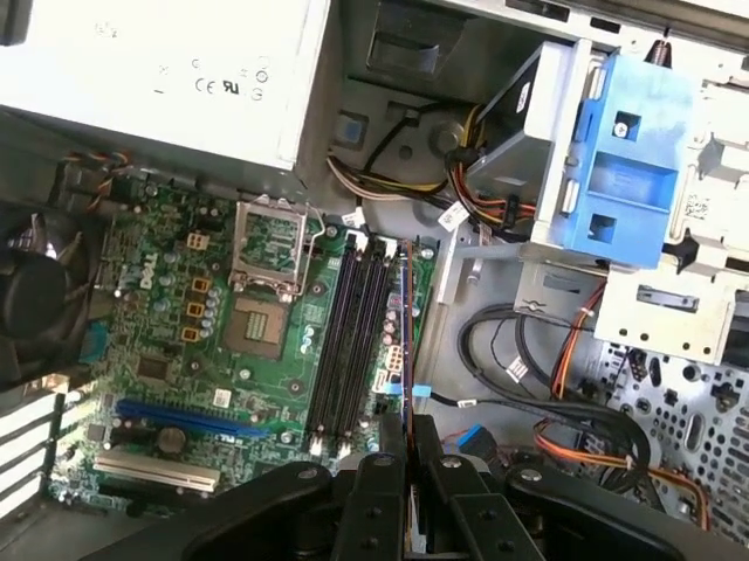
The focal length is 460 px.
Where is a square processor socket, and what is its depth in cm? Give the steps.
Pixel: (255, 326)
Opposite edges: (227, 321), (284, 333)
Size in pixels = √((284 − 227)² + (333 − 321)²) = 58 px
Actual size ≈ 4.2 cm
Distance = focal length × actual size / size in pixels = 460 × 4.2 / 58 = 33.3 cm
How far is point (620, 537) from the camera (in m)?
0.09
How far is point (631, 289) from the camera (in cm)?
20.3
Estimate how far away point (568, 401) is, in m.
0.33
